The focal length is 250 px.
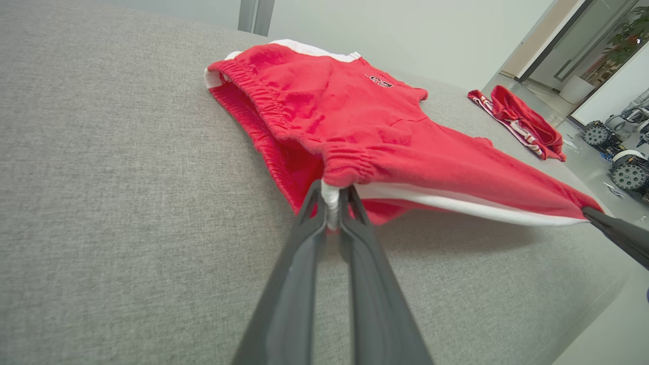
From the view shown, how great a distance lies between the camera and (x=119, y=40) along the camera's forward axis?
8.68 inches

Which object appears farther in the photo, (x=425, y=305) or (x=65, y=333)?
(x=425, y=305)

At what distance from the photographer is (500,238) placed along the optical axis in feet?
0.766

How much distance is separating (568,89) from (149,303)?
5707mm

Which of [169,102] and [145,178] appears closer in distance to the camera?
[145,178]

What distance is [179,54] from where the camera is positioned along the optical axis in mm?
237

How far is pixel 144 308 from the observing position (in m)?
0.108

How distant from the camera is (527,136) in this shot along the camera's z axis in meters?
0.443

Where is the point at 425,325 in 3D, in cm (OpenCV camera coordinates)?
(6.4, 9.7, 15.6)

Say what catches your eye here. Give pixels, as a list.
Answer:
- garment (355, 132)

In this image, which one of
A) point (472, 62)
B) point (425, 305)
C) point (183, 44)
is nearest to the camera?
point (425, 305)

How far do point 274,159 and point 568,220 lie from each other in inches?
10.63

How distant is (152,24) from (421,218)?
1.149ft

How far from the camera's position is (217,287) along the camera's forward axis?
124 millimetres

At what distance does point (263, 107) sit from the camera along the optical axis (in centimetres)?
17.8

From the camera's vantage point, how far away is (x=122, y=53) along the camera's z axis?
207 mm

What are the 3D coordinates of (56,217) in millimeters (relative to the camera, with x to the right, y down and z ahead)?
(-132, 21, 114)

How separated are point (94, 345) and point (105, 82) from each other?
0.178 metres
